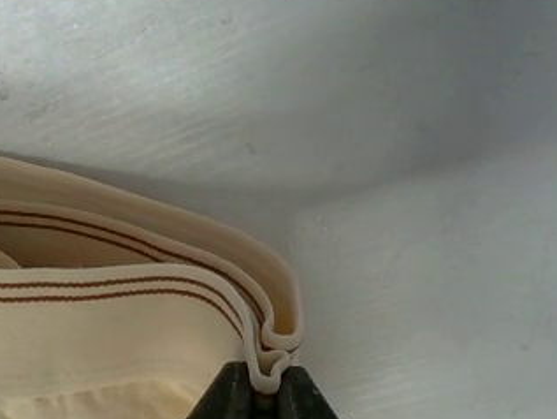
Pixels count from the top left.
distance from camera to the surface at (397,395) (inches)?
About 8.7 inches from the camera.

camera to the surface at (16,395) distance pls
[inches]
6.6 inches.

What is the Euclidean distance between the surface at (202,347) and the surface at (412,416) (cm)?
The distance is about 10.0 centimeters.

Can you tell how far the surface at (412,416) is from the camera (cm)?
Close to 22.5 centimeters.

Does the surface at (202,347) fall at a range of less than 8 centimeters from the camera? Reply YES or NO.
NO.

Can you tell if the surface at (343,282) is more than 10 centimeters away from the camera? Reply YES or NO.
YES.

